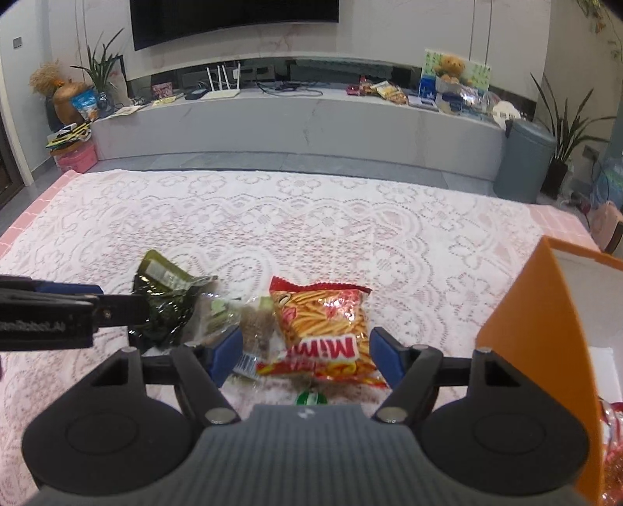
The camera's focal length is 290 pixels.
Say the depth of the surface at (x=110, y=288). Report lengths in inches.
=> 10.4 in.
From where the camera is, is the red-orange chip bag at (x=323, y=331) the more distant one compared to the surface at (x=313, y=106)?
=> No.
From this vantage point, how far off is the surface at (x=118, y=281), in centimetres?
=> The depth is 27.3 cm.
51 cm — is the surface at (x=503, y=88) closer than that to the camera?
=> No.
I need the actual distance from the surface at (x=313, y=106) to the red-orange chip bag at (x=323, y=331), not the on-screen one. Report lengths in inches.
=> I get 51.9 in.
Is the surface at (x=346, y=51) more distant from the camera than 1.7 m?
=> No.
